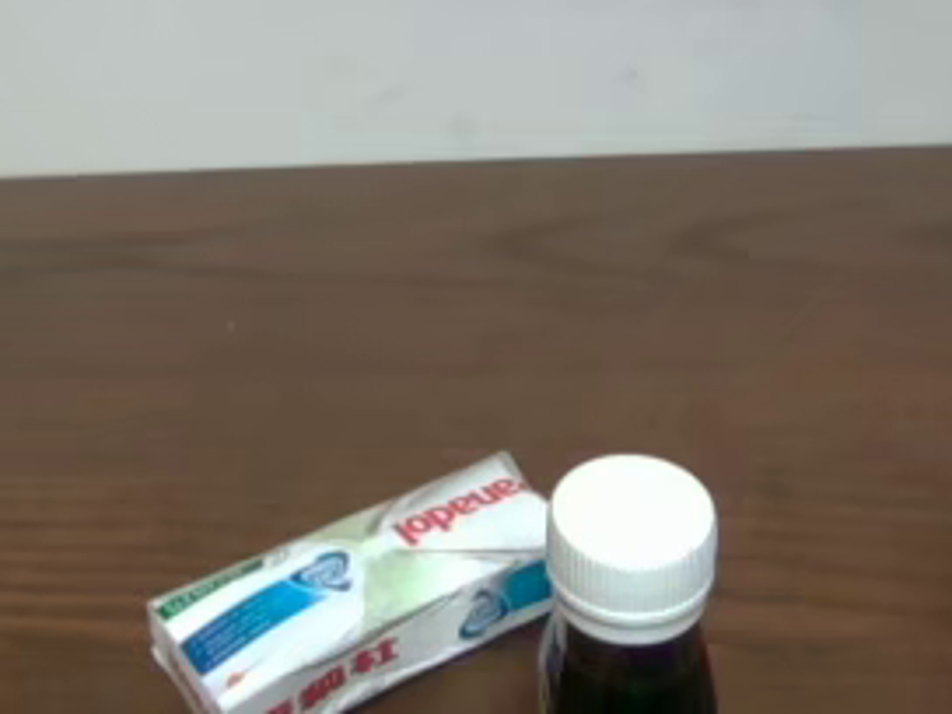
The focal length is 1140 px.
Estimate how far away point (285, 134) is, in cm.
62.7
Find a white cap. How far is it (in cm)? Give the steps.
Position in the image: (635, 512)
Edge pixels: (631, 456), (631, 642)
Apparent span = 642 - 456 = 186 px
Actual span: about 3.3 cm
Depth = focal length * actual span / apparent span = 1140 * 3.3 / 186 = 20.2 cm
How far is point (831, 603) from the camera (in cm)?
32.5
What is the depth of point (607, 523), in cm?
19.5
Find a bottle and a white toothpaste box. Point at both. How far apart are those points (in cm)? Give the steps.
Bottle: pixel (628, 687), depth: about 19.9 cm
White toothpaste box: pixel (316, 624), depth: about 28.9 cm
Difference in the image plane: about 6.4 cm
Depth difference = 28.9 - 19.9 = 9.0 cm
Distance = sqrt(difference in the image plane^2 + depth difference^2) = sqrt(6.4^2 + 9.0^2) = 11.0 cm
